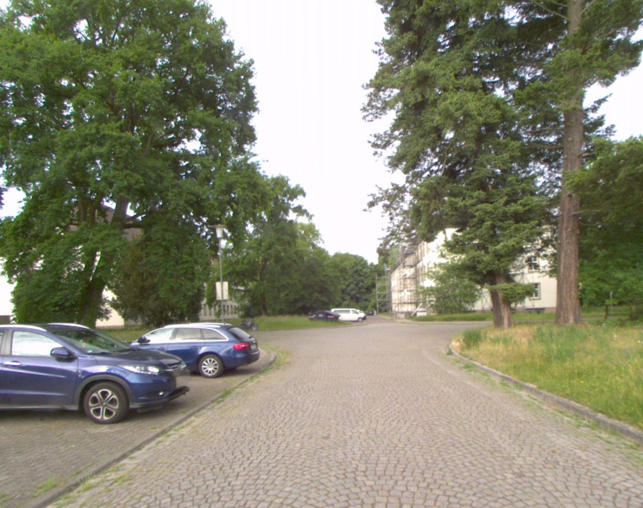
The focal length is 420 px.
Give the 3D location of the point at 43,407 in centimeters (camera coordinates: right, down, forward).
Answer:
(-417, 235, 651)

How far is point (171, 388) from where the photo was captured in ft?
22.8

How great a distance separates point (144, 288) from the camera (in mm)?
45331

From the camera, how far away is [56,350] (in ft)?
22.5

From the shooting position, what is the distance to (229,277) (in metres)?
60.9

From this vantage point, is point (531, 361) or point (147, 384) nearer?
point (147, 384)

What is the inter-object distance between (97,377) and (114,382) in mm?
285

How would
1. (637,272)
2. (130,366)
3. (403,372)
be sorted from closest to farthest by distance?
1. (130,366)
2. (403,372)
3. (637,272)

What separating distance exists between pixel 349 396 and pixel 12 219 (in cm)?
3024

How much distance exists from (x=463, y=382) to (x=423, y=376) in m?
1.29

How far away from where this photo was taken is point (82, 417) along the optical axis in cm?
648

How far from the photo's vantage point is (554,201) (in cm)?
2008

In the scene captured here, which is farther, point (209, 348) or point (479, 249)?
point (479, 249)

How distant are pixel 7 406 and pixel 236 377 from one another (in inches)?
233

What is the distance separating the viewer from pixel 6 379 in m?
6.63

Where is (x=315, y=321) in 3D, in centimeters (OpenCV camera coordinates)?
(-33, 735, 4437)

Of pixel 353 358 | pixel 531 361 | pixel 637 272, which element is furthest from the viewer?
pixel 637 272

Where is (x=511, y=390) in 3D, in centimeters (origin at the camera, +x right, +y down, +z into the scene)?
(402, 285, 813)

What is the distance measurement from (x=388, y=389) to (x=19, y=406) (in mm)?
6358

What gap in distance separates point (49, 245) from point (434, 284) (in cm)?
4179

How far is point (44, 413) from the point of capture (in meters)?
6.55

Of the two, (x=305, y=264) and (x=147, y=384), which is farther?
(x=305, y=264)

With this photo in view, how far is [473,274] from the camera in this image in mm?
18648
